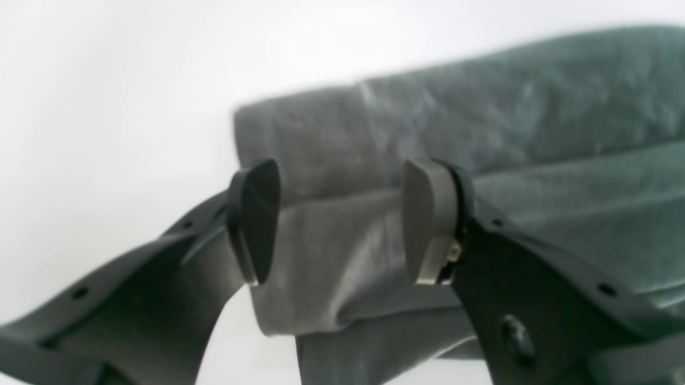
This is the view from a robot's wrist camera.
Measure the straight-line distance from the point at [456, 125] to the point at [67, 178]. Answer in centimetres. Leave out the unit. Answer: 24.9
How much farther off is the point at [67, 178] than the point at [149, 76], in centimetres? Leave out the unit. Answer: 2.7
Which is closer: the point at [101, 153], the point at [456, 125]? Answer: point at [456, 125]
